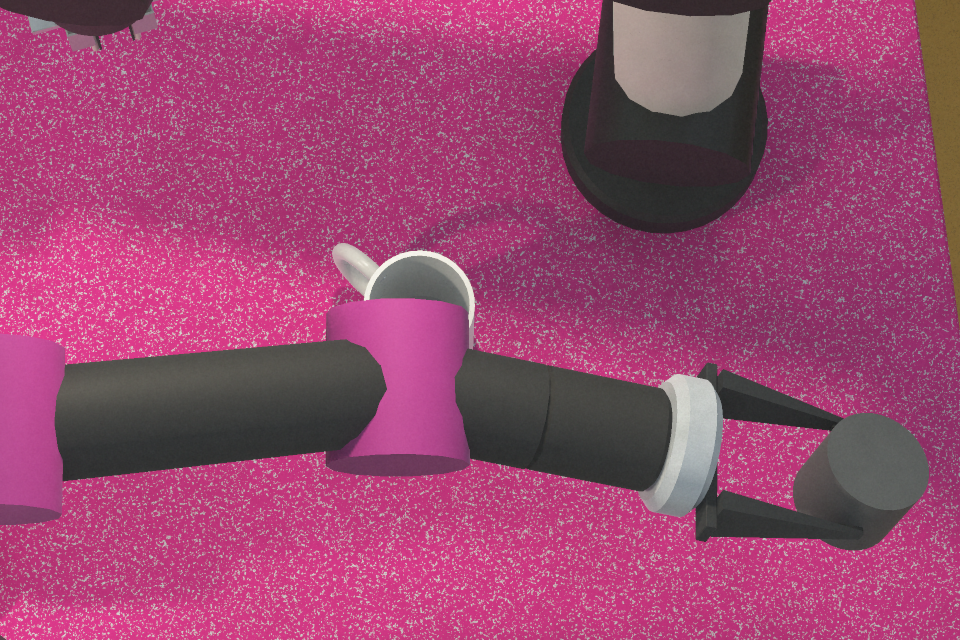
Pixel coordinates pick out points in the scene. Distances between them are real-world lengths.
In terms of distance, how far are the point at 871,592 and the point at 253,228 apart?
0.45m

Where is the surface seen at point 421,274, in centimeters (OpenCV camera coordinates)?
(-3.5, -2.7, 179.4)

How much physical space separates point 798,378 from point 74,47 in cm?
48.9

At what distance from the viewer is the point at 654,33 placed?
1.56m

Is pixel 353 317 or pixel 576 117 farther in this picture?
pixel 576 117

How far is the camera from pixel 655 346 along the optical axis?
1852mm

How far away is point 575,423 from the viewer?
1459 millimetres

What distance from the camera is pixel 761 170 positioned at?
6.154ft

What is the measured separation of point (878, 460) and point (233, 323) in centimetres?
50.3

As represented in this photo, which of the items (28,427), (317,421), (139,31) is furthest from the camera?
(139,31)

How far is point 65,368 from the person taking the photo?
1.36m

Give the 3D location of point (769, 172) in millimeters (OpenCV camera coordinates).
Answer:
(183, -93, 1876)

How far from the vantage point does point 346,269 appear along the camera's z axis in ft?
5.94

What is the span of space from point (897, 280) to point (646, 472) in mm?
440

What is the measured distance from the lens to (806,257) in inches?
73.40

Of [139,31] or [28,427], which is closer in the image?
[28,427]

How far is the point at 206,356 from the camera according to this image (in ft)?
4.58
